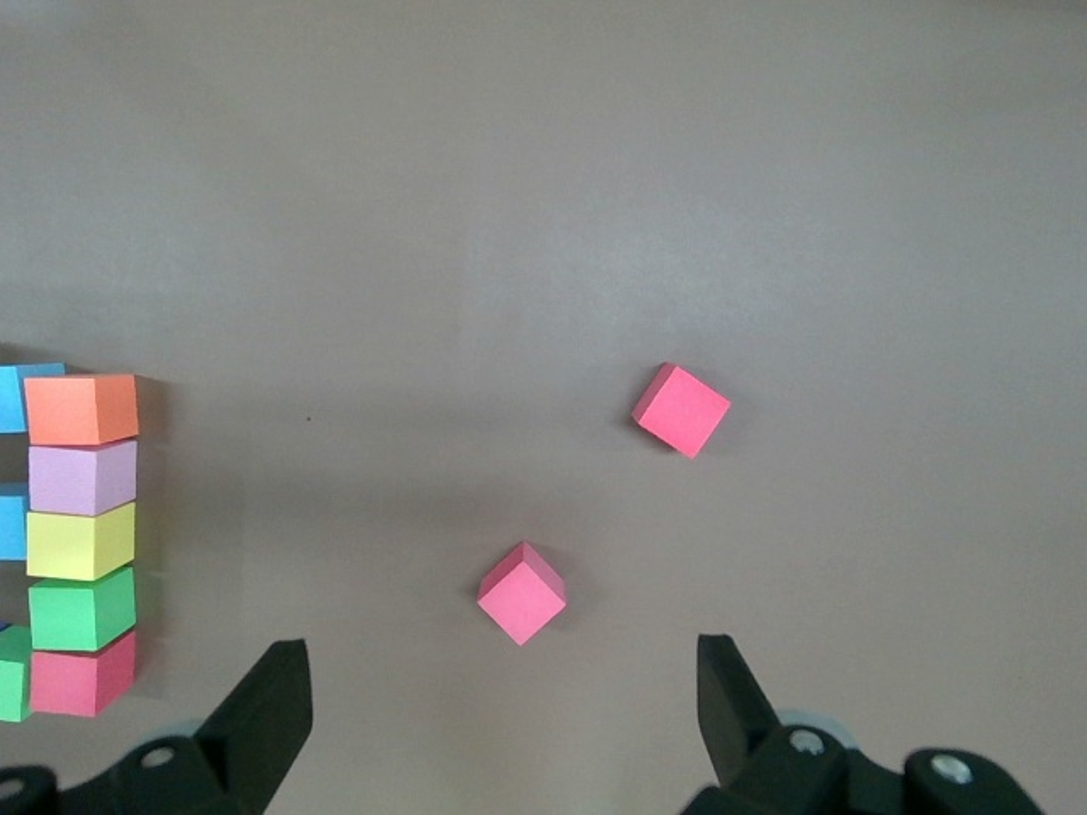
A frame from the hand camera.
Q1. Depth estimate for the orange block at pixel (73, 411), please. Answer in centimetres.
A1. Depth: 57.9 centimetres.

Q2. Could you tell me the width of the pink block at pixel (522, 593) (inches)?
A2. Around 2.8 inches, I'd say.

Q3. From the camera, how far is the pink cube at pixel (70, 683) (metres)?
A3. Roughly 0.612 metres.

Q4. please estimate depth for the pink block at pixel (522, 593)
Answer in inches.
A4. Estimated at 23.7 inches.

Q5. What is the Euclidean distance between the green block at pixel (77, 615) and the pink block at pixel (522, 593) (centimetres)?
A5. Looks like 41.4 centimetres.

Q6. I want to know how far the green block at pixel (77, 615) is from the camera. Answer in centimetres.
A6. I'd say 60.4 centimetres.

